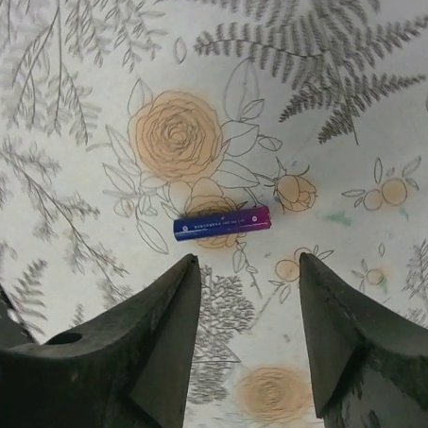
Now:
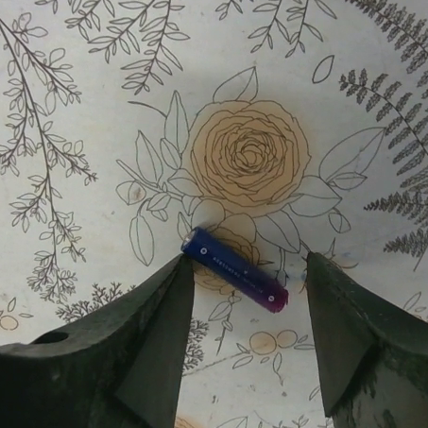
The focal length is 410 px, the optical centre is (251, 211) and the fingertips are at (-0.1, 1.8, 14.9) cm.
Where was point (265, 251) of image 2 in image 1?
[235, 196]
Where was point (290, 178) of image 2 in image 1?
[212, 133]
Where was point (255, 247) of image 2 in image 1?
[226, 197]
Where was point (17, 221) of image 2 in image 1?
[74, 268]
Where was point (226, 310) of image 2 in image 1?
[241, 258]
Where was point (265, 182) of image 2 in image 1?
[199, 147]
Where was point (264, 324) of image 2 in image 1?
[277, 253]
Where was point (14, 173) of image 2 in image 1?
[54, 236]
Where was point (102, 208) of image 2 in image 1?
[115, 229]
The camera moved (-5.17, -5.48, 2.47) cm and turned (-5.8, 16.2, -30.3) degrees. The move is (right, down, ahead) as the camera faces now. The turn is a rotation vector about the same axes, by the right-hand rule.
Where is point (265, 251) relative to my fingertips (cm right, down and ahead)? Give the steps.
Match in image 1: (235, 196)
Lens distortion: small
With the camera's turn undone = (235, 196) rotated by (5.8, -16.2, 30.3) degrees = (141, 116)
Parallax in y = 116 − 251 = -135 px
Pixels from centre = 116 − 211 = -95 px
Depth = (focal length × move down − pixels from centre × move ahead) / parallax = (410 × (-5.48) − (-95) × 2.47) / (-135) = (-2246.8 − (-234.65)) / (-135) = -2012.15 / (-135) = 14.9 cm
Right of the camera = (x − centre x) × depth / focal length = (265 − 251) × 14.9 / 410 = 0.5 cm
Down from the camera = (y − centre y) × depth / focal length = (251 − 211) × 14.9 / 410 = 1.5 cm
From the fingertips = (right, down, depth) − fingertips = (0.5, 1.5, 14.9) − (-0.1, 1.8, 14.9) = (0.6, -0.3, 0.0) cm
Would the fingertips close on that exact spot? yes
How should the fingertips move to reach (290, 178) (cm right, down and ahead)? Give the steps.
Match in image 1: (212, 133)
Lens distortion: small
With the camera's turn undone = (212, 133) rotated by (5.8, -16.2, 30.3) degrees = (153, 44)
Parallax in x = 153 − 290 = -137 px
Pixels from centre = 153 − 251 = -98 px
Depth = (focal length × move right − pixels from centre × move ahead) / parallax = (410 × (-5.17) − (-98) × 2.47) / (-137) = (-2119.7 − (-242.06)) / (-137) = -1877.64 / (-137) = 13.7 cm
Right of the camera = (x − centre x) × depth / focal length = (290 − 251) × 13.7 / 410 = 1.3 cm
Down from the camera = (y − centre y) × depth / focal length = (178 − 211) × 13.7 / 410 = -1.1 cm
From the fingertips = (right, down, depth) − fingertips = (1.3, -1.1, 13.7) − (-0.1, 1.8, 14.9) = (1.4, -2.9, -1.2) cm
Would the fingertips close on that exact spot? no
